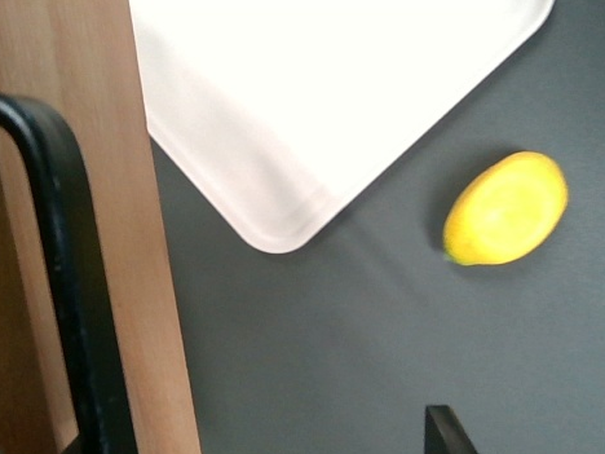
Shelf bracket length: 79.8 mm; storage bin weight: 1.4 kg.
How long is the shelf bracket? The shelf bracket is 79.8 mm long.
i need the depth for the handle located at [80, 283]
(Unit: cm) Round it. Spell it out. Eleven centimetres
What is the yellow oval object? It is a lemon.
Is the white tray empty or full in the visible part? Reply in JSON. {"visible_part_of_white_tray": "empty"}
What is the depth value of the surface at [539, 369], in cm? Round it. Spell it out. Thirty-five centimetres
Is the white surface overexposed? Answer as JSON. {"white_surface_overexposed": true}
